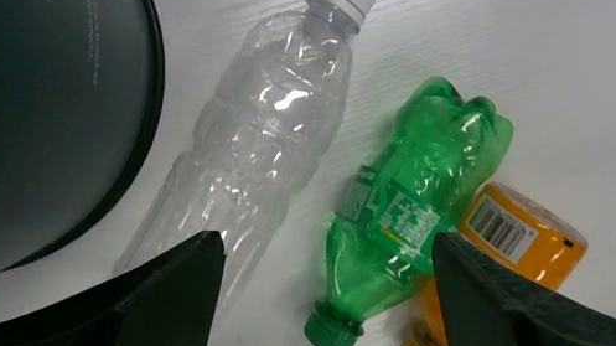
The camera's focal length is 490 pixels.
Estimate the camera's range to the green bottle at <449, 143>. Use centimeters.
24.4 centimeters

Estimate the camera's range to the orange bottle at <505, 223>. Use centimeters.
24.4 centimeters

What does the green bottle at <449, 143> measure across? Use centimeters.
5.3 centimeters

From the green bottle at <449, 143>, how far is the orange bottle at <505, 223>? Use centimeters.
4.9 centimeters

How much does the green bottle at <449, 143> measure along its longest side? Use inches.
6.1 inches

